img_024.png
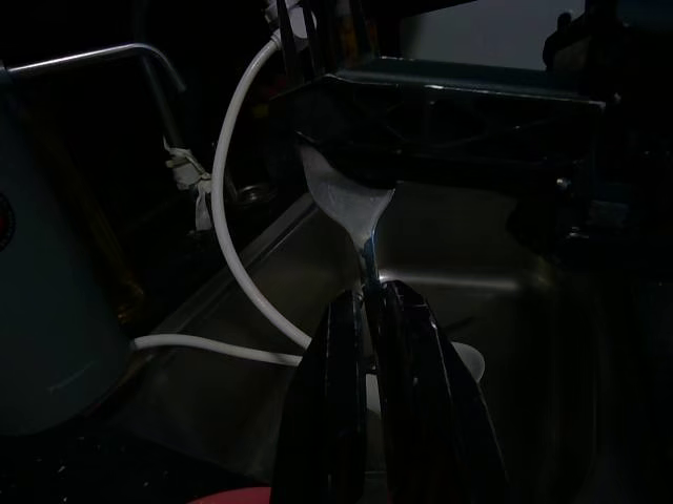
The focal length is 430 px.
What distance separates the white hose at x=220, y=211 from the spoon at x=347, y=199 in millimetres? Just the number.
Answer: 311
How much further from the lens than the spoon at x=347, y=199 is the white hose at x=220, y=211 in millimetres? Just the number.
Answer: 290
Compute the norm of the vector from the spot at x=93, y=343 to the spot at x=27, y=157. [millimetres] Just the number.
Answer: 141
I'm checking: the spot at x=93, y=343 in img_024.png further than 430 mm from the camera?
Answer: No.
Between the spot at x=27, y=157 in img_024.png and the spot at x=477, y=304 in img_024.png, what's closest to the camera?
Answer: spot at x=27, y=157 in img_024.png
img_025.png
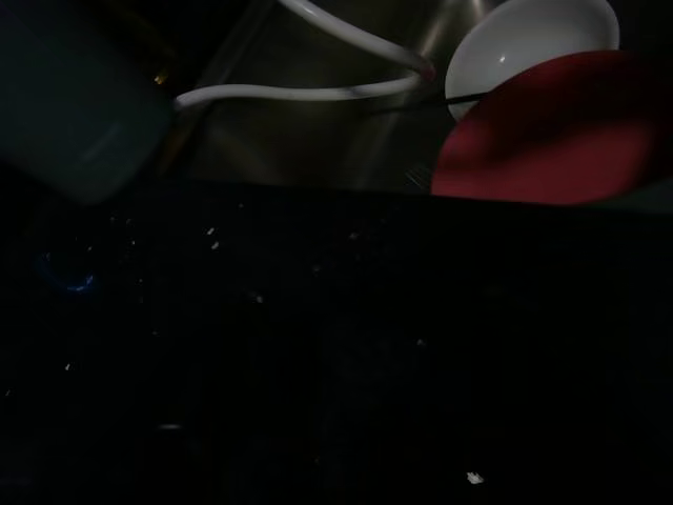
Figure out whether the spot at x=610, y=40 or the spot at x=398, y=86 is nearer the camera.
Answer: spot at x=398, y=86
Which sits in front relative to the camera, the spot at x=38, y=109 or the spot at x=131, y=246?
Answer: spot at x=131, y=246
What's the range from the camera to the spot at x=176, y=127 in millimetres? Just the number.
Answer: 339
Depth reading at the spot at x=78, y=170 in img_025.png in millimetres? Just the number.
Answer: 291
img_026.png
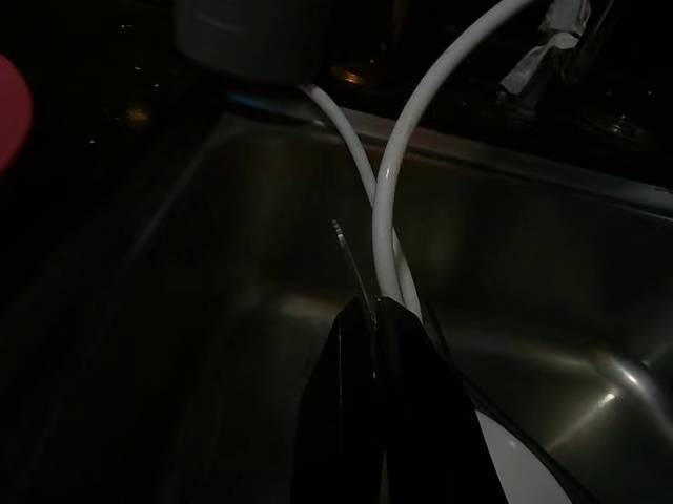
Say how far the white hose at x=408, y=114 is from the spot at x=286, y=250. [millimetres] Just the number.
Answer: 180
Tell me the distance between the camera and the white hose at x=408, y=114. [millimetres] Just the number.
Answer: 235
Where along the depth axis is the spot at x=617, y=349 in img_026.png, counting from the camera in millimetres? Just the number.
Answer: 422
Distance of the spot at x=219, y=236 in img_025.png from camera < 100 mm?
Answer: No.
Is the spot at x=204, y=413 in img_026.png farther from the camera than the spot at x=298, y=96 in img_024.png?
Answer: Yes.
